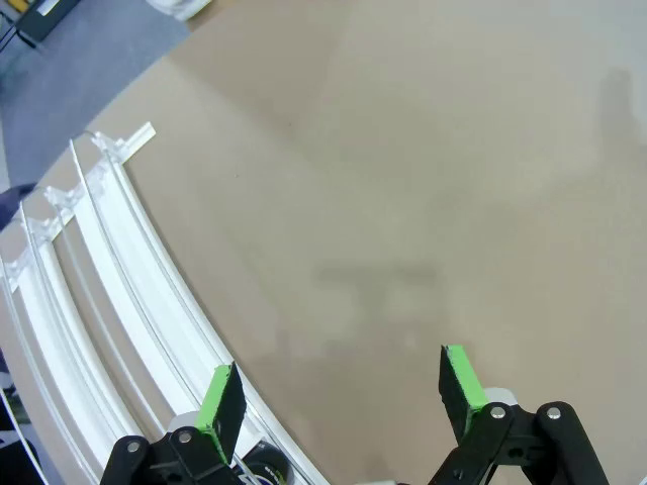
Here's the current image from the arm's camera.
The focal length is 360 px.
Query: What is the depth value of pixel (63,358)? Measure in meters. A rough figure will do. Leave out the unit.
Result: 0.27
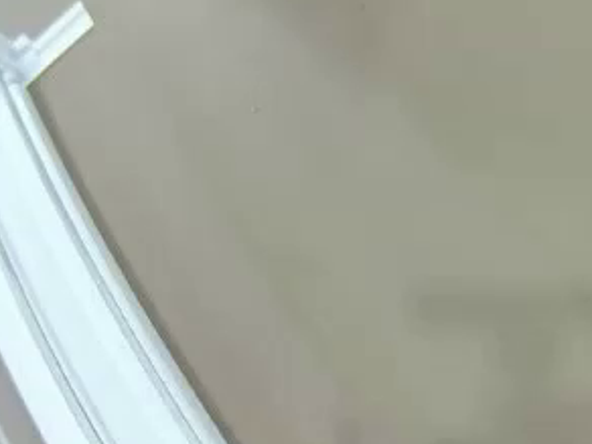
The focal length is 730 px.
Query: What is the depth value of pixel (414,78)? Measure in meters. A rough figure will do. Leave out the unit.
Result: 0.26
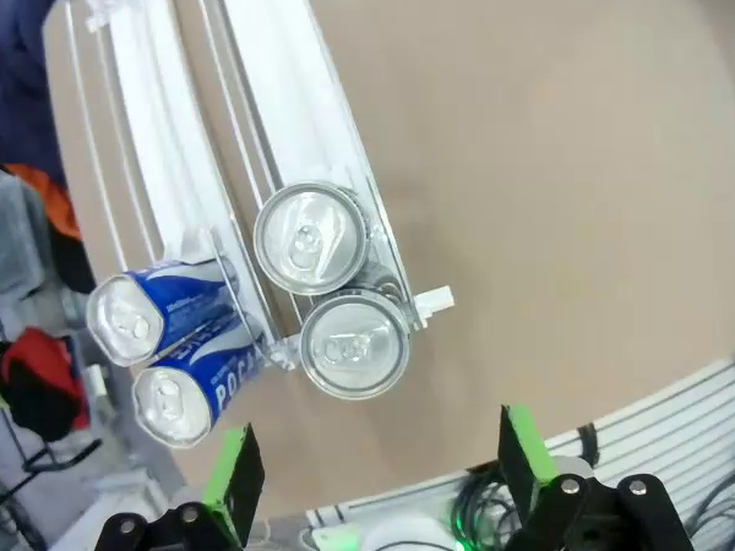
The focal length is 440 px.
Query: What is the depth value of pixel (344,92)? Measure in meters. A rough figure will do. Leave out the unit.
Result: 0.34
